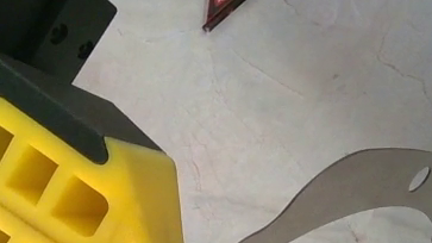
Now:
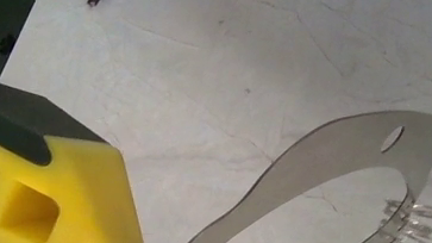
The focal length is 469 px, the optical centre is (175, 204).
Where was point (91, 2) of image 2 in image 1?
[205, 28]
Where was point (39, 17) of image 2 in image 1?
[153, 32]
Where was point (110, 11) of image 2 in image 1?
[222, 40]
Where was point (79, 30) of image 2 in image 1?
[187, 52]
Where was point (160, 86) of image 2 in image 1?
[255, 128]
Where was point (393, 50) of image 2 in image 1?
out of view
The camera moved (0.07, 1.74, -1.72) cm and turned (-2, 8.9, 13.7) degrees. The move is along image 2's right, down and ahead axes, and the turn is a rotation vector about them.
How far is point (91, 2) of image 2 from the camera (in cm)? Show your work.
In image 1: (205, 28)
Lens distortion: small
Without the rotation = (205, 28) rotated by (2, -8.9, -13.7) degrees = (87, 14)
Shift in y = 14 − 2 = 12 px
Pixels from centre = 14 − 204 = -190 px
Depth = (focal length × move down − pixels from centre × move ahead) / shift = (469 × 1.74 − (-190) × (-1.72)) / 12 = (816.06 − 326.8) / 12 = 489.26 / 12 = 40.8 cm
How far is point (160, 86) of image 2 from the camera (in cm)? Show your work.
In image 1: (255, 128)
Lens distortion: small
Without the rotation = (255, 128) rotated by (2, -8.9, -13.7) degrees = (160, 104)
Shift in y = 104 − 86 = 18 px
Pixels from centre = 104 − 204 = -100 px
Depth = (focal length × move down − pixels from centre × move ahead) / shift = (469 × 1.74 − (-100) × (-1.72)) / 18 = (816.06 − 172) / 18 = 644.06 / 18 = 35.8 cm
